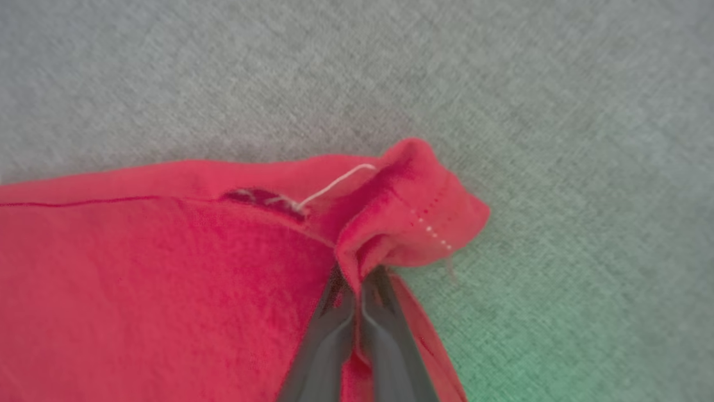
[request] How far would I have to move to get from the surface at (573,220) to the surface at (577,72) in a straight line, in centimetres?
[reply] 4.3cm
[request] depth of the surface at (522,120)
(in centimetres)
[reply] 9.3cm
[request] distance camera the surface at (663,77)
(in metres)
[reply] 0.090m
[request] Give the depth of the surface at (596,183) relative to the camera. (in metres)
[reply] 0.092m
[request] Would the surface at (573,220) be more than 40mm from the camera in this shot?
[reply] Yes
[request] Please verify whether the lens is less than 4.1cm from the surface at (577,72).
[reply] No
